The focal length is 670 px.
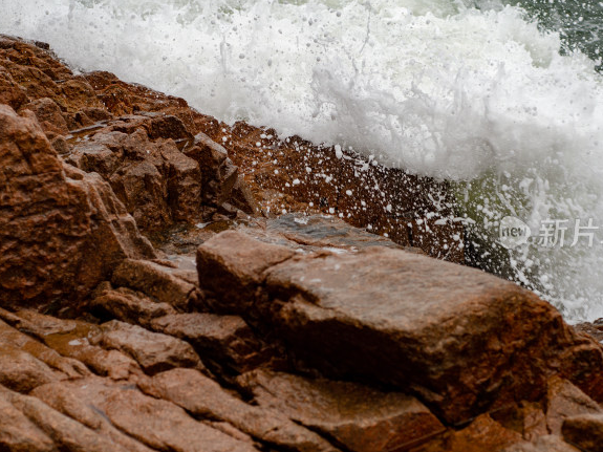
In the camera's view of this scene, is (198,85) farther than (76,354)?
Yes

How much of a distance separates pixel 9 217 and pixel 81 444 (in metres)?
1.89

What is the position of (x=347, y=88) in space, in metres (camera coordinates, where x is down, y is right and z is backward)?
(-1.78, 0.60, -8.71)

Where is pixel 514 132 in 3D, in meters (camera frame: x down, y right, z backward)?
(-1.18, 2.69, -8.44)

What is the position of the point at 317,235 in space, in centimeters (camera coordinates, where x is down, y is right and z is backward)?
(9, 16, -664)

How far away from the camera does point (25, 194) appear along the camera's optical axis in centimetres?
414

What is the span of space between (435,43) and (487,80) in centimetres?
294

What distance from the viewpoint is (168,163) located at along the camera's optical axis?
6.31m

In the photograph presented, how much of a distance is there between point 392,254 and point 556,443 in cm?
132

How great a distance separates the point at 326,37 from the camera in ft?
36.4

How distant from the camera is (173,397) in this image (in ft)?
10.7

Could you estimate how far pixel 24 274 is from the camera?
165 inches

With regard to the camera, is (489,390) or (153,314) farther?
(153,314)

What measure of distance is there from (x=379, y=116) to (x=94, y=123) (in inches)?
134

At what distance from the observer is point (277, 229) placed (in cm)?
677

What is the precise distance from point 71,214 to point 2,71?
3281mm

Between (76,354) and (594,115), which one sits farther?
(594,115)

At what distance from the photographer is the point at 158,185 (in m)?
6.03

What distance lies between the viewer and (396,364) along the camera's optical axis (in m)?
3.14

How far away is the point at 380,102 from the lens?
334 inches

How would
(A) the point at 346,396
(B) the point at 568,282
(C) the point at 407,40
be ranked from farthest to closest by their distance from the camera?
(C) the point at 407,40 → (B) the point at 568,282 → (A) the point at 346,396

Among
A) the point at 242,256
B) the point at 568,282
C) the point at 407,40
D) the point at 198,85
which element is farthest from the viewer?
the point at 407,40

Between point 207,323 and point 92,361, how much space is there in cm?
65
